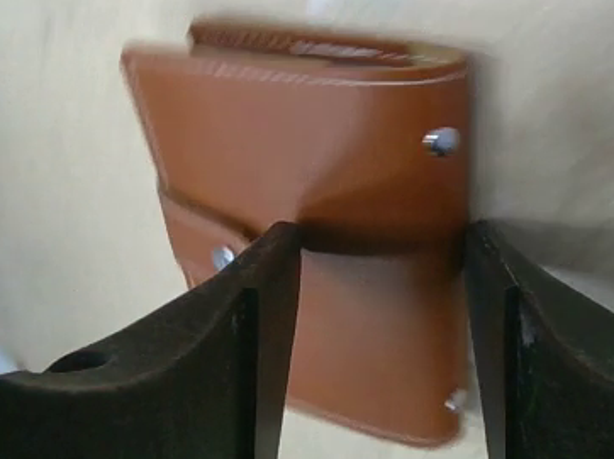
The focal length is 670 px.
**Question:** left or right for the wallet
**Answer:** Left

**Question:** What is the projected distance from the fingertips to the wallet along the approach direction? In centimetres, please.
**Answer:** 1.0 centimetres

